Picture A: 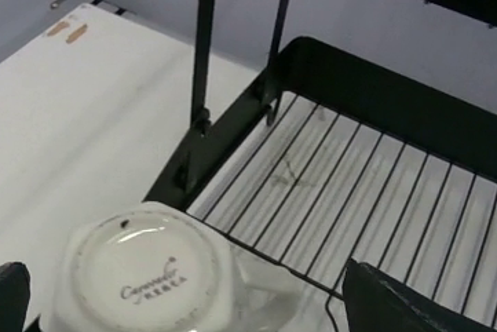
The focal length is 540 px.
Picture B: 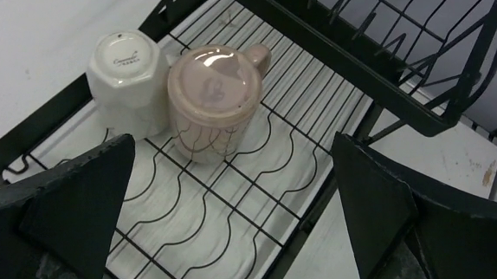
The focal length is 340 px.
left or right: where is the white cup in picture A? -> Left.
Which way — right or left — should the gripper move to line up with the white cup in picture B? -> Left.
